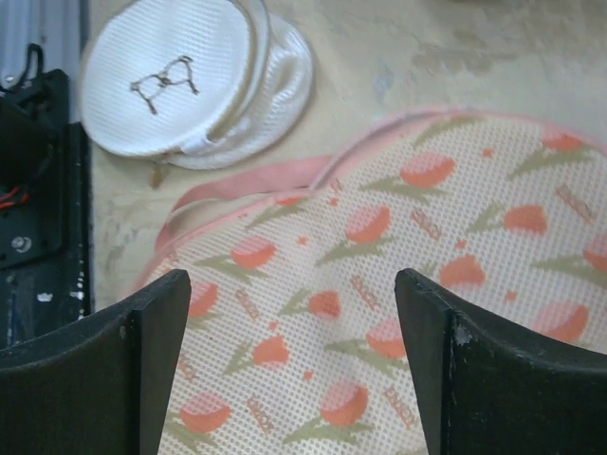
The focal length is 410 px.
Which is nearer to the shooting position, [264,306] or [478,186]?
[478,186]

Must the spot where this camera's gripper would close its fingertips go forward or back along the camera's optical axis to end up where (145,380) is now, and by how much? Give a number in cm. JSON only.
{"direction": "back", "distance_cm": 4.5}

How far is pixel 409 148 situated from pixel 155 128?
19.5 centimetres

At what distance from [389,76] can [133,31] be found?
0.223m

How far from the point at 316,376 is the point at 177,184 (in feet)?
0.618

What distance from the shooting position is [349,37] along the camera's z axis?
34.5cm

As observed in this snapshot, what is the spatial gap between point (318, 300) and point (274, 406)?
0.220ft

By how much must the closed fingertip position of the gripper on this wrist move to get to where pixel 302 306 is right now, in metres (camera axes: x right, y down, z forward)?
(0.003, 0.031, 0.105)

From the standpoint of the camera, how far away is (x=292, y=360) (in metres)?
0.246

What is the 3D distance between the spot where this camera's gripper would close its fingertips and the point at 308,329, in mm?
110

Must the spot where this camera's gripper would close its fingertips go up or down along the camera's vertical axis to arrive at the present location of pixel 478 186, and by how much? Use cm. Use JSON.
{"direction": "up", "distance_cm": 4.1}

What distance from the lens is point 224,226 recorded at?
29.2 centimetres

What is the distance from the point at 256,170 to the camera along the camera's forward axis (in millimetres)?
318

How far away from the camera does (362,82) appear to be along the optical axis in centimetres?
32.5

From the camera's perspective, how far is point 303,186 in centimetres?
30.4

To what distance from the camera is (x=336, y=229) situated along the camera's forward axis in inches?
10.16

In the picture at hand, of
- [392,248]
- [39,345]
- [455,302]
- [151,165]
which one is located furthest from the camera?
[151,165]

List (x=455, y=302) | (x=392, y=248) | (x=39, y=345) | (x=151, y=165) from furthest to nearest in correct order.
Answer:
(x=151, y=165) → (x=392, y=248) → (x=455, y=302) → (x=39, y=345)

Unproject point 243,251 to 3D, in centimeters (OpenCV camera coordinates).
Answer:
(-4.1, 1.6, 27.7)

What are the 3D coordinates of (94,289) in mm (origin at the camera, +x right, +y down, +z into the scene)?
(-163, 48, 314)

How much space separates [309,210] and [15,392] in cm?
22.0

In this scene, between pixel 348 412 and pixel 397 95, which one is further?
pixel 397 95

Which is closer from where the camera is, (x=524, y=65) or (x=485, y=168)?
(x=485, y=168)

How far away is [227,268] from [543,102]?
0.806 feet

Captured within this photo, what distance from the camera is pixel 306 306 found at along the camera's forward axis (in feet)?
0.832

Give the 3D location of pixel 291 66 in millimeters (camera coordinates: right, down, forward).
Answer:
(-9, -120, 306)

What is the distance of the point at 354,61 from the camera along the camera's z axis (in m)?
0.335
